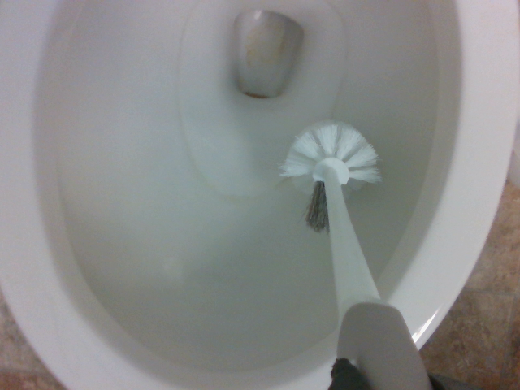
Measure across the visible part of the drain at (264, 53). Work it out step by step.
Actual size ≈ 7.2 cm
Endpoints: (232, 51), (298, 57)
Size in the image = √((298 - 232)² + (57 - 51)²) = 66 px
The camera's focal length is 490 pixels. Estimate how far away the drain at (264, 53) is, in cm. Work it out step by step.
Distance from the camera = focal length · actual size / size in the image = 490 · 7.2 / 66 = 53.5 cm
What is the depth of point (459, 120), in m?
0.342
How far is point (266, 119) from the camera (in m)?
0.525
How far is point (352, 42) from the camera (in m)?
0.469
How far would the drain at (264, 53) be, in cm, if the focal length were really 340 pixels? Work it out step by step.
Distance from the camera = focal length · actual size / size in the image = 340 · 7.2 / 66 = 37.1 cm
